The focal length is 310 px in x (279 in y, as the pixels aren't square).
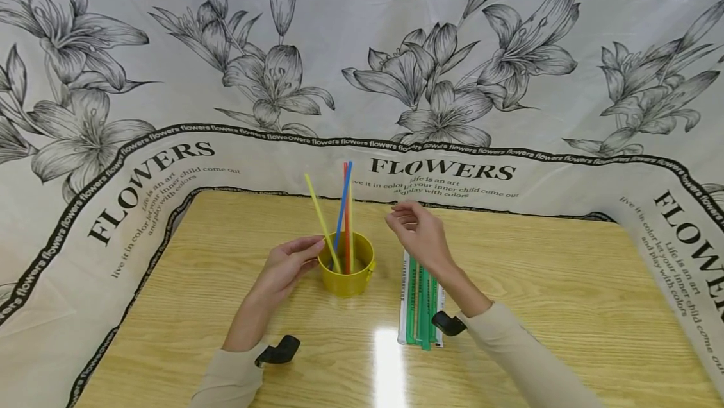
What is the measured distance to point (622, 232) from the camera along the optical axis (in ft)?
2.31

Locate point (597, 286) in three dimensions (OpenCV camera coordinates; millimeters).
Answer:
(469, 181, 613)

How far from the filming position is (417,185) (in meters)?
0.68

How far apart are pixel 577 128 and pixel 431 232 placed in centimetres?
32.3

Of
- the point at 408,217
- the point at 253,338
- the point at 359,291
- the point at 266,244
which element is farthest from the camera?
the point at 266,244

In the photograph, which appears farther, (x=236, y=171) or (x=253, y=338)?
(x=236, y=171)

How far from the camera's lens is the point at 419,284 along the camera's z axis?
0.60 m

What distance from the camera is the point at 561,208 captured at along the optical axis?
2.336ft

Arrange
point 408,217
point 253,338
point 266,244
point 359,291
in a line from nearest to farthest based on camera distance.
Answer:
point 253,338 → point 408,217 → point 359,291 → point 266,244

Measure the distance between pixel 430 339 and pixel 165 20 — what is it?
0.67 m

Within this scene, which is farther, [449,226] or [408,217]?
[449,226]

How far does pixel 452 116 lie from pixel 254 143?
1.227 ft

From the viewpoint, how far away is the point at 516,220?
71.6 centimetres

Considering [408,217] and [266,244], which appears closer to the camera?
[408,217]

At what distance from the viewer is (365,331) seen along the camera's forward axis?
1.778 feet

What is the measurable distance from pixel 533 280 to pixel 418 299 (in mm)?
240

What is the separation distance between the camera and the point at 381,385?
1.596 ft

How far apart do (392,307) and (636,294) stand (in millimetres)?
486

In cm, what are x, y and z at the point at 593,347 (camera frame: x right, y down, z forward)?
(40.1, 27.5, 53.4)

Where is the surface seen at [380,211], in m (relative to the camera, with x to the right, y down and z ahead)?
(0.042, 0.018, 0.714)

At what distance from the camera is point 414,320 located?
1.817ft

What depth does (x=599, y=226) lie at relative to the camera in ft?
2.34

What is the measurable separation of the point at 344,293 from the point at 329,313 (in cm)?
4.8
